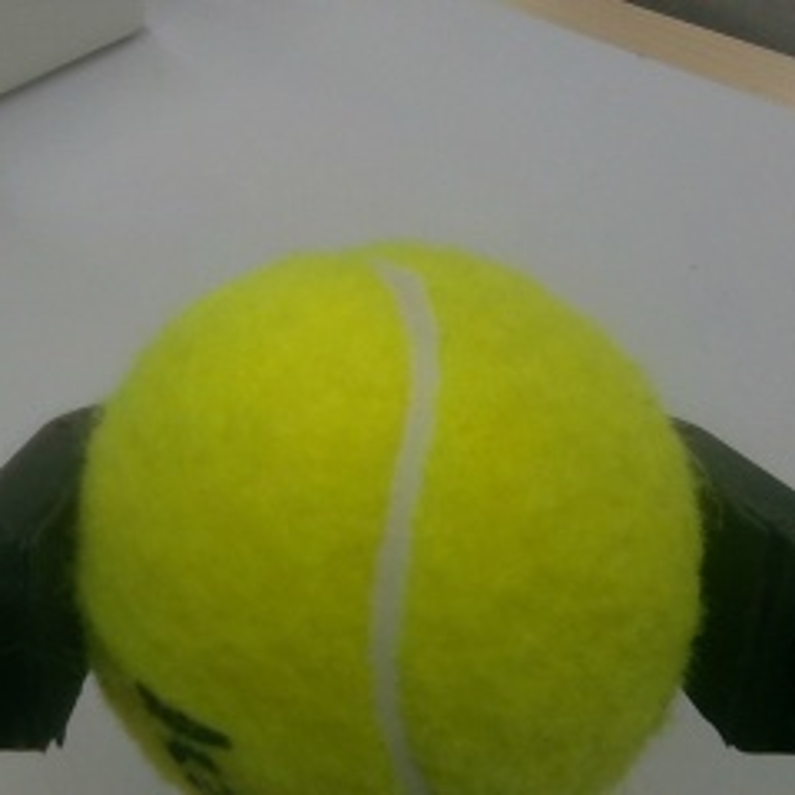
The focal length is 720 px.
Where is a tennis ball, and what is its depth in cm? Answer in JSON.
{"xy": [392, 551], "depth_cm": 5.8}
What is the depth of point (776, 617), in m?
0.069
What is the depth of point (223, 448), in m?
0.062
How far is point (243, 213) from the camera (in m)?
0.271
